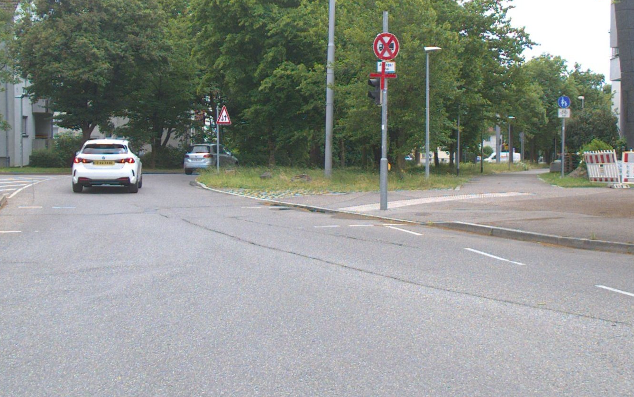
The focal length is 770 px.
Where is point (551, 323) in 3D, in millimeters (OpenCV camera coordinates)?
(2010, 1015, 6644)

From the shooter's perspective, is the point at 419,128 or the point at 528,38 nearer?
the point at 419,128

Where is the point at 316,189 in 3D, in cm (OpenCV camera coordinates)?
(-3, -27, 2273)

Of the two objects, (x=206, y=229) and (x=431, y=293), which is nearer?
(x=431, y=293)

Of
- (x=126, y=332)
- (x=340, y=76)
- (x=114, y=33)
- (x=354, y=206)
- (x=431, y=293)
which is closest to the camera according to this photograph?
(x=126, y=332)

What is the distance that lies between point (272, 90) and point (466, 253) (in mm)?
21796

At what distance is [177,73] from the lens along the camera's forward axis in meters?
46.9

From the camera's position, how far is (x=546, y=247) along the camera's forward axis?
11.8m

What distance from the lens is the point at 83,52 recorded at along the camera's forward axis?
38.3m

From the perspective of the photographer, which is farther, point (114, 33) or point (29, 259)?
point (114, 33)

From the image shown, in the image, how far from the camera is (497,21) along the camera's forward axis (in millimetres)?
46492

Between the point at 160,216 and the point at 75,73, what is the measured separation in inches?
1012

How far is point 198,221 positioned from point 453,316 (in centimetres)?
872

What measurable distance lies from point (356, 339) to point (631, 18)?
32175 millimetres

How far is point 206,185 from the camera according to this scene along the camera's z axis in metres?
26.3

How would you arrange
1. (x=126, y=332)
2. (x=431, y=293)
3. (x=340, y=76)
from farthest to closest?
(x=340, y=76), (x=431, y=293), (x=126, y=332)

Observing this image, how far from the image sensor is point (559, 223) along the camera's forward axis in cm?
1356

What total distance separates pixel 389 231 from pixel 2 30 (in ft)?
130

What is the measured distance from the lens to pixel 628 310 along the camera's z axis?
23.6 ft

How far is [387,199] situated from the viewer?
61.8 ft

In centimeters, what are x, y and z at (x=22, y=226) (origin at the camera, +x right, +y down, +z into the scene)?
(-515, 47, 1336)

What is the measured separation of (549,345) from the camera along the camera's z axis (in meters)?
5.86

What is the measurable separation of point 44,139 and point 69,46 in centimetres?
2400
